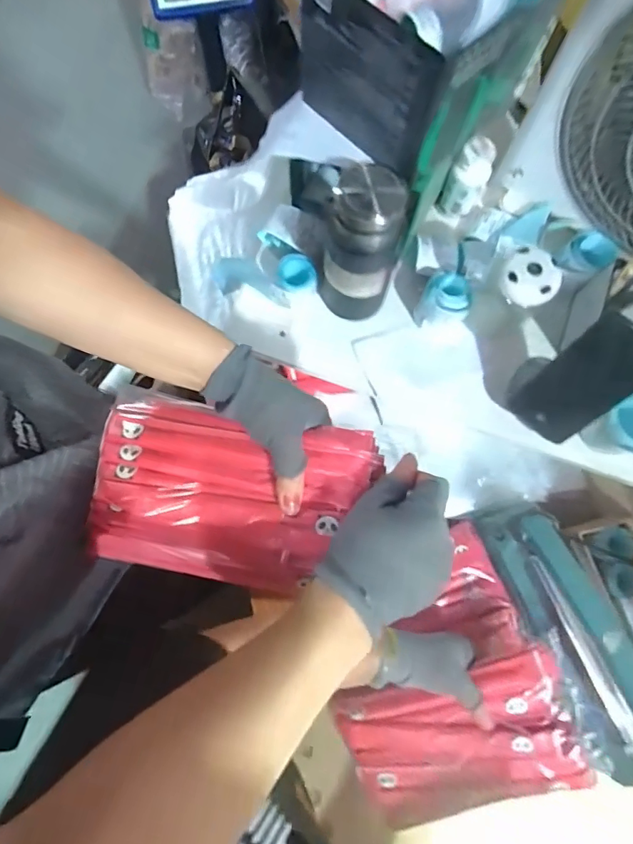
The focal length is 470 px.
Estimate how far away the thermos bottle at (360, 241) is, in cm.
51.7
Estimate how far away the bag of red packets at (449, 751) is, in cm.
51.2
